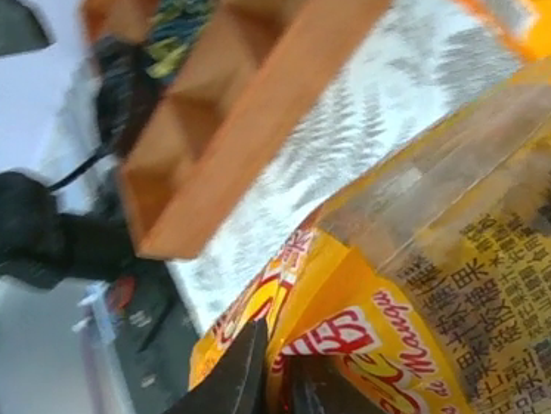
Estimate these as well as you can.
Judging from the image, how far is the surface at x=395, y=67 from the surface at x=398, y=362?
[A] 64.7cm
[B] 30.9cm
[B]
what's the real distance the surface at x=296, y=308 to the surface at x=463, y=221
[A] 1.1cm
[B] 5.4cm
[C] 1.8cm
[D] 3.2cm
[D]
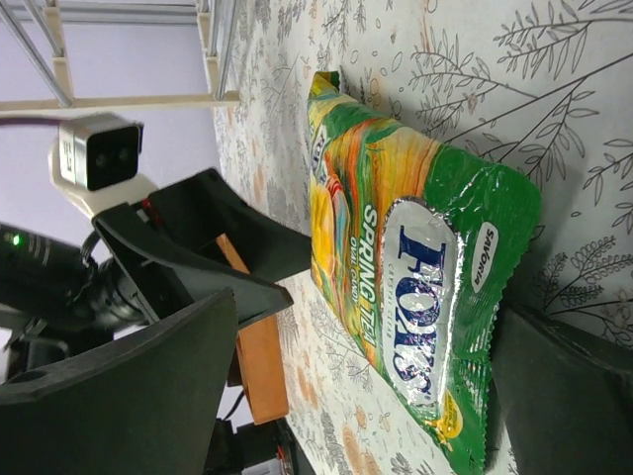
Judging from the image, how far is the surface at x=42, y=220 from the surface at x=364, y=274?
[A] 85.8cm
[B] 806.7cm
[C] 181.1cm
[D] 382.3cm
[A]
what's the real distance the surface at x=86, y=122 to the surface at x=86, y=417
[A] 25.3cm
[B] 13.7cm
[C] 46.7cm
[A]
